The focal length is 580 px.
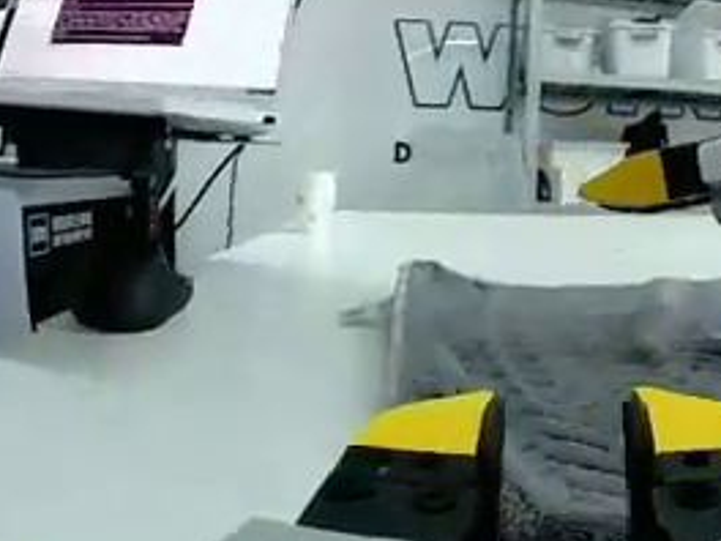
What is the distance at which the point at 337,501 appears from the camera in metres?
0.084

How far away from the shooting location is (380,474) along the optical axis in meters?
0.091

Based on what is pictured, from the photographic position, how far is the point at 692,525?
6.4 centimetres

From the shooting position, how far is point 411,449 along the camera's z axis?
9.7 centimetres

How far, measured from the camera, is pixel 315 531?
0.246 feet

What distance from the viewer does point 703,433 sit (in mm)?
85
